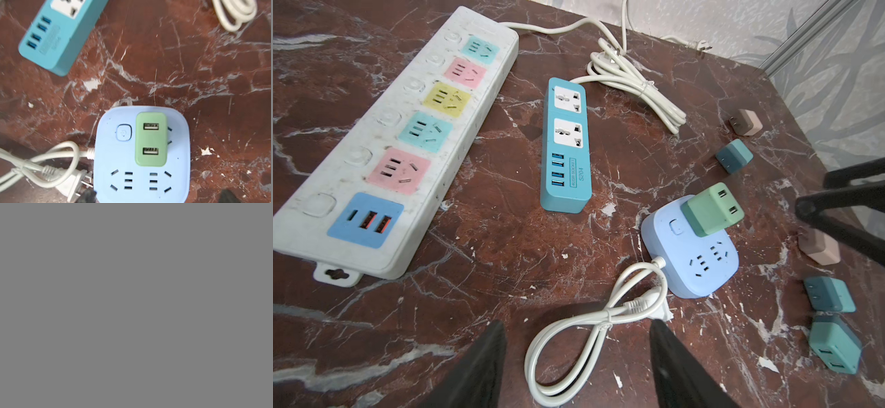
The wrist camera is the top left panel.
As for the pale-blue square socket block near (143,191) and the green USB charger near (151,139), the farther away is the pale-blue square socket block.
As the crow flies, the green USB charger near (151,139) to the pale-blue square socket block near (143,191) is 0.07 metres.
